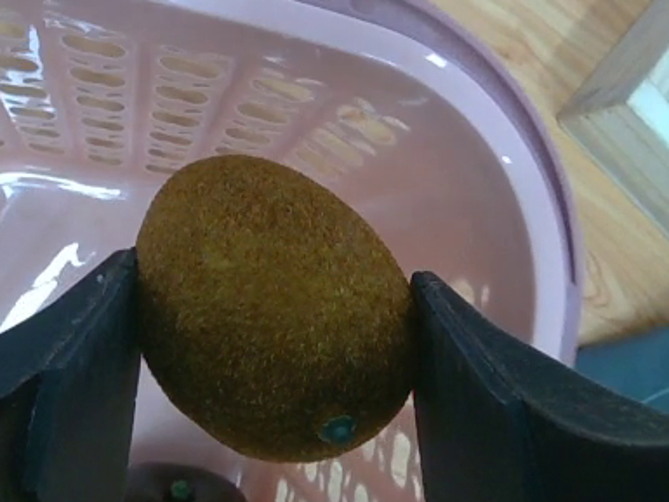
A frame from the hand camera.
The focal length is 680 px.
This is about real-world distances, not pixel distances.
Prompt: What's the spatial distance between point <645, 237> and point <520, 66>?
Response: 108 mm

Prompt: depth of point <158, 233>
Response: 127 mm

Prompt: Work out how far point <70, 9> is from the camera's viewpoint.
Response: 125 mm

